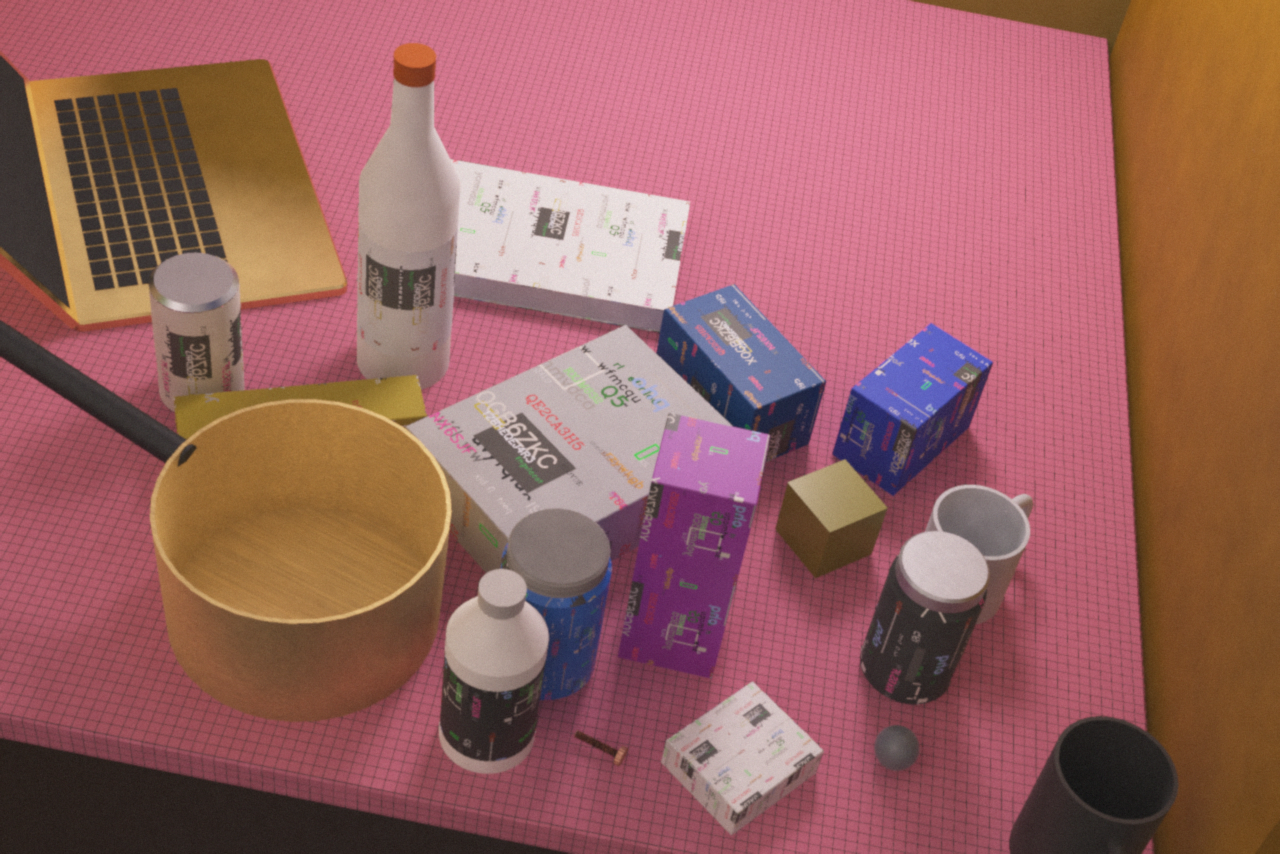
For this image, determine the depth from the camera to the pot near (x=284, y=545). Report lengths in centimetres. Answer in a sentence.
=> The distance from the camera to the pot near (x=284, y=545) is 132 cm.
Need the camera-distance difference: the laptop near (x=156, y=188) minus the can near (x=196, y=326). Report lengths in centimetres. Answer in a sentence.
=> Subtracting the depth of the can near (x=196, y=326) from that of the laptop near (x=156, y=188) gives 24 cm.
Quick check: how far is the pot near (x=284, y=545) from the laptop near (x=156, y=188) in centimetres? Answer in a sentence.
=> The straight-line distance between the pot near (x=284, y=545) and the laptop near (x=156, y=188) is 42 cm.
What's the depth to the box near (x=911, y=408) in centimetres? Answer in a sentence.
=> The box near (x=911, y=408) has a depth from the camera of 140 cm.
